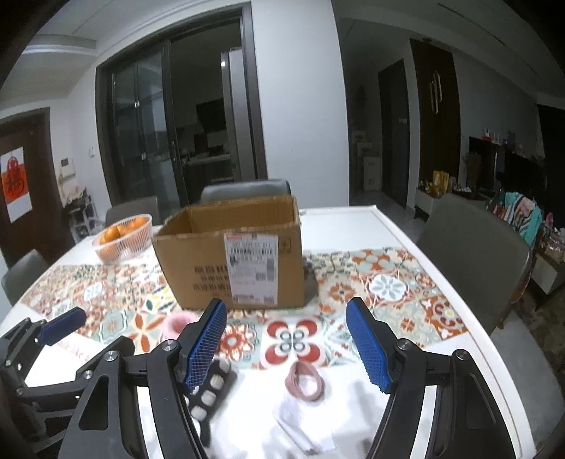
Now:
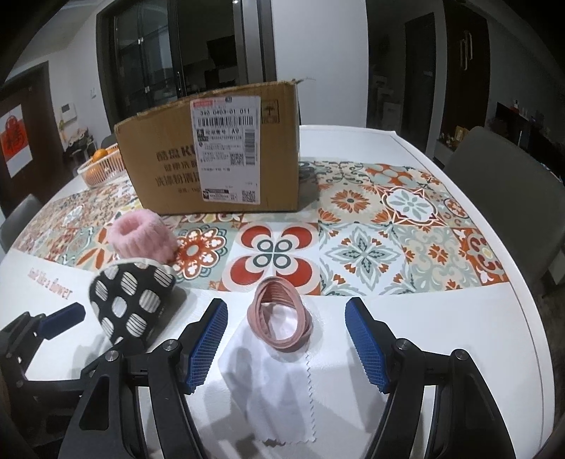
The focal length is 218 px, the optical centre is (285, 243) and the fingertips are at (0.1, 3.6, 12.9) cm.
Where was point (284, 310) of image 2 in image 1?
[306, 378]
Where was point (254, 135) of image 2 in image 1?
[273, 261]
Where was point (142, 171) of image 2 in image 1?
[179, 277]
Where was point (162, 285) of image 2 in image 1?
[224, 371]
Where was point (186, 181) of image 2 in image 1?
[220, 289]
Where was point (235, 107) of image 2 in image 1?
[259, 242]
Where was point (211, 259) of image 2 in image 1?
[249, 348]
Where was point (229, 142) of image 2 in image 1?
[255, 265]
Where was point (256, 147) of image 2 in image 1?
[274, 268]
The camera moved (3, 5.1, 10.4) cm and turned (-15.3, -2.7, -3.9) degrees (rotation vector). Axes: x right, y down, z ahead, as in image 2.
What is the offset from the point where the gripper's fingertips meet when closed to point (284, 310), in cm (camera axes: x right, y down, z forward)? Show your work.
In image 1: (306, 378)
Lens distortion: too large to triangulate
Depth by eye ≈ 16.6 cm
Right of the camera ≈ -0.1 cm
Down from the camera ≈ 5.3 cm
Offset = (right, down, depth) − fingertips = (-0.1, 5.3, 16.6) − (0.1, 3.6, 12.9) = (-0.2, 1.7, 3.7) cm
Would the fingertips close on that exact spot? no
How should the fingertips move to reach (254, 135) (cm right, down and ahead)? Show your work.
In image 1: (273, 261)
Lens distortion: too large to triangulate
Depth by eye ≈ 19.5 cm
Right of the camera ≈ -3.1 cm
Down from the camera ≈ -10.7 cm
Offset = (right, down, depth) − fingertips = (-3.1, -10.7, 19.5) − (0.1, 3.6, 12.9) = (-3.2, -14.3, 6.6) cm
Would the fingertips close on that exact spot? no
